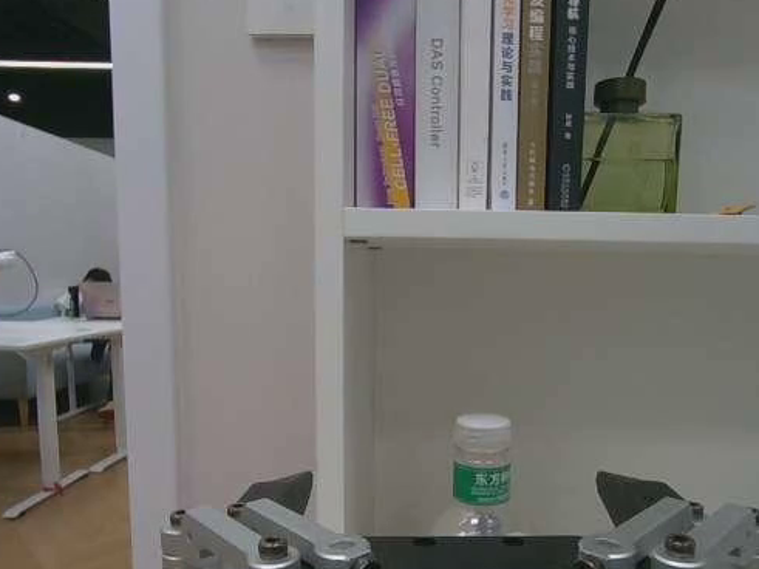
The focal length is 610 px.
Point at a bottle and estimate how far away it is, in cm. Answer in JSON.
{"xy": [481, 436], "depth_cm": 41.7}
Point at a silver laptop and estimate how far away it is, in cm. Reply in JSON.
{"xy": [101, 296], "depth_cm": 387.2}
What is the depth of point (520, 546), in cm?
16.2
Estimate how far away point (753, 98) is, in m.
0.603
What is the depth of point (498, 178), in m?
0.428
